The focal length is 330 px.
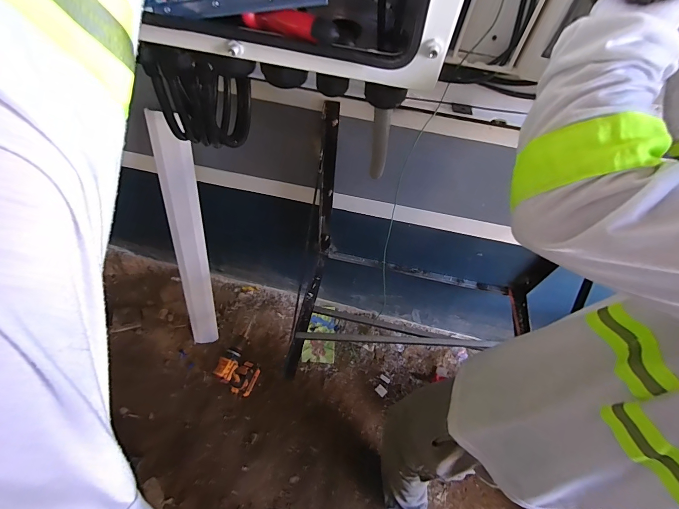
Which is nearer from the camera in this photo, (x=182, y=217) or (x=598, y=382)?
(x=598, y=382)

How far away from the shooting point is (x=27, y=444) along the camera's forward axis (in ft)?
0.455

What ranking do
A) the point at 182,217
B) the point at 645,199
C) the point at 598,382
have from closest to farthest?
the point at 645,199 < the point at 598,382 < the point at 182,217

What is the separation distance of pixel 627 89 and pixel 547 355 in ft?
1.232

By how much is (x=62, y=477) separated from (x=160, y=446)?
1338 mm

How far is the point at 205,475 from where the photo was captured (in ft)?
3.948

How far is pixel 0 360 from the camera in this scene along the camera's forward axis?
12.4cm

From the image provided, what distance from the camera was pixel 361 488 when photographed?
1.244 metres

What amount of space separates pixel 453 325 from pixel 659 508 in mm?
1122

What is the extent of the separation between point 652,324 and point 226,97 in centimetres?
79.4

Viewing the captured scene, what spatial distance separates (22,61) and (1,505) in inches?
6.45

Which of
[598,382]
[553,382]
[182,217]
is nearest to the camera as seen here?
[598,382]

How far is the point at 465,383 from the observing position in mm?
638

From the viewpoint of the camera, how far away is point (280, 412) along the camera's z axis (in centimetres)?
131.2

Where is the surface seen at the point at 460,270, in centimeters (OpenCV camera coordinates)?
(44.7, 5.9, 122.6)

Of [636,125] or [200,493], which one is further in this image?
[200,493]

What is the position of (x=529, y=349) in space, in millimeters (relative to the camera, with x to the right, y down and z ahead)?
(301, 149, 527)

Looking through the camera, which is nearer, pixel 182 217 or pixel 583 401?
pixel 583 401

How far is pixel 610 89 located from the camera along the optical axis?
10.16 inches

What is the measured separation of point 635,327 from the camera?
0.375 metres

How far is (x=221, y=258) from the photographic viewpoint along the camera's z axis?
4.854 ft

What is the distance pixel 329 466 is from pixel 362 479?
0.130m

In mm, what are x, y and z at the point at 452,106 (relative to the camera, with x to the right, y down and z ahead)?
(222, -293, 638)
